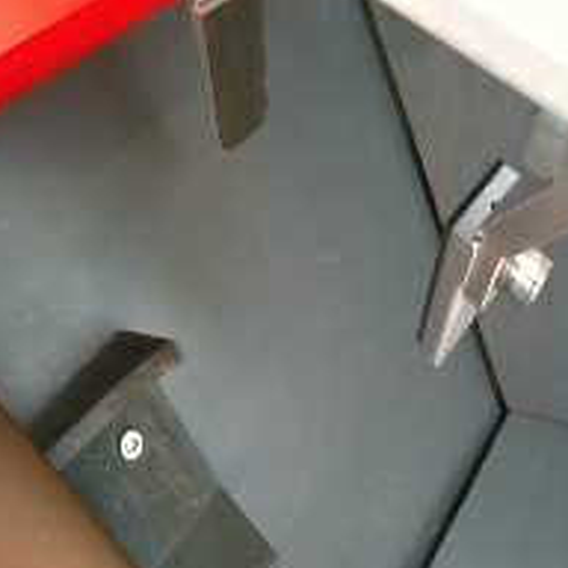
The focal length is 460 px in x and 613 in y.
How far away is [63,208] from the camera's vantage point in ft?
0.676

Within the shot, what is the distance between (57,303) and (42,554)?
0.098 metres

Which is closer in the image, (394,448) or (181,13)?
(181,13)

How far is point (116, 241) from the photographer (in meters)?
0.217

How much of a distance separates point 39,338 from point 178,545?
0.096 metres

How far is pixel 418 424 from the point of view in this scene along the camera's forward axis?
0.321 meters

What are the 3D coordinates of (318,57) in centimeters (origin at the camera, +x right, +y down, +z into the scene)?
(2.1, -10.2, 28.1)

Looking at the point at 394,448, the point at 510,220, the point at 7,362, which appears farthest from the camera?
the point at 394,448

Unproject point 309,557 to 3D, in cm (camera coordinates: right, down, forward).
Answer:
(1.5, 12.2, 26.9)

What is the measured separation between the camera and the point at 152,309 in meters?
0.225

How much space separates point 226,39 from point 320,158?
14.9cm

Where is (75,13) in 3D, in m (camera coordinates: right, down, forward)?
(-0.072, -0.071, 0.166)

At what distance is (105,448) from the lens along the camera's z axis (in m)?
0.205

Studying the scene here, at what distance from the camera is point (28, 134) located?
0.655 ft

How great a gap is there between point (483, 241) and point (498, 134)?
0.723 ft

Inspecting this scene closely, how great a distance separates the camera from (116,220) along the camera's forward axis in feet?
0.714

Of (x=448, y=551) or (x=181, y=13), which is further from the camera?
(x=448, y=551)

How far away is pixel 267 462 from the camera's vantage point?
0.840 feet

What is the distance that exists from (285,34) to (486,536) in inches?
11.38

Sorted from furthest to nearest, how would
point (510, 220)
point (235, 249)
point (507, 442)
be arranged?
point (507, 442)
point (235, 249)
point (510, 220)

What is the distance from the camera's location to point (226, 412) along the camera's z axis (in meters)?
0.244

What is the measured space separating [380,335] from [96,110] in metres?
0.192

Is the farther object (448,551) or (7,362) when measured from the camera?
(448,551)
